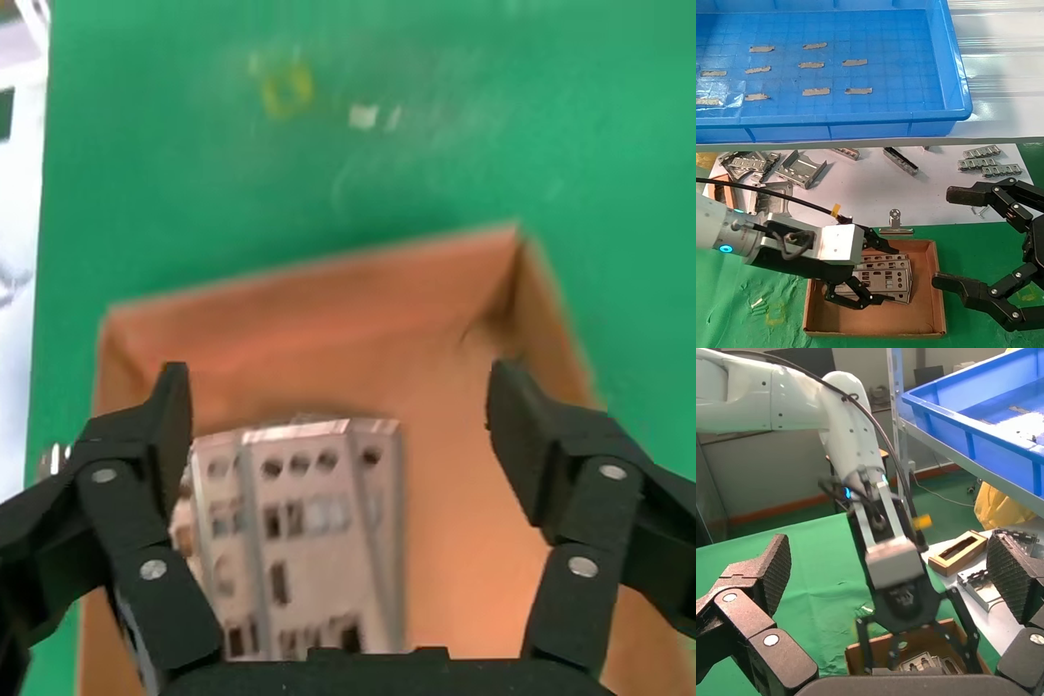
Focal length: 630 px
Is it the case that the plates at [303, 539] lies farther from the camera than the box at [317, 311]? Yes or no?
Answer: No.
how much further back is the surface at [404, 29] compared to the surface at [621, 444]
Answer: About 11.0in.
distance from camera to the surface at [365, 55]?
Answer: About 15.7in.
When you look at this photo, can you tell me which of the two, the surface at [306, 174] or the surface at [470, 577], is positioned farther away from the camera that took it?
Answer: The surface at [306, 174].
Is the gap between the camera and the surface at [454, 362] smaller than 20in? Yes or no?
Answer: Yes.
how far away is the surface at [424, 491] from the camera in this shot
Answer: About 10.2in.
